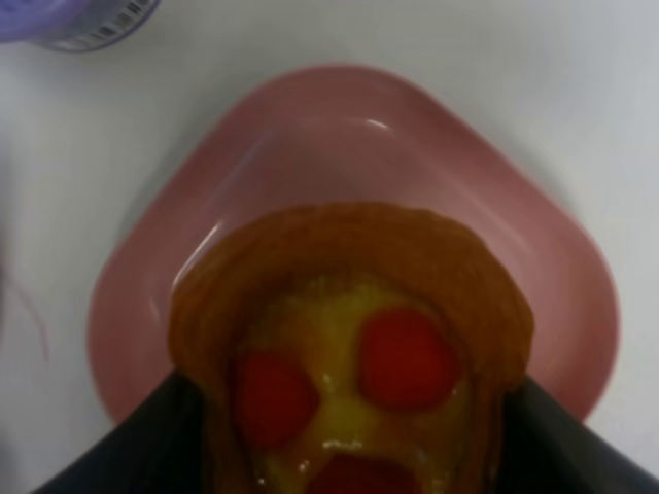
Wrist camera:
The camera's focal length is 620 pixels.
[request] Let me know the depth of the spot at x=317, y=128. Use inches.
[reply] ~7.3 in
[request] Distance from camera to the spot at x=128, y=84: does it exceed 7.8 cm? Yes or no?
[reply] Yes
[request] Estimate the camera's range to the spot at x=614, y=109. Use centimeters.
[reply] ~17.9 cm
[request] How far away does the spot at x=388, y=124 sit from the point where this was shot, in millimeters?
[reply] ~183 mm
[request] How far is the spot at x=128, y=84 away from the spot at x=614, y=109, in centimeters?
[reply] ~14.1 cm
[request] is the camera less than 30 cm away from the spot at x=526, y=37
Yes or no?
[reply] Yes
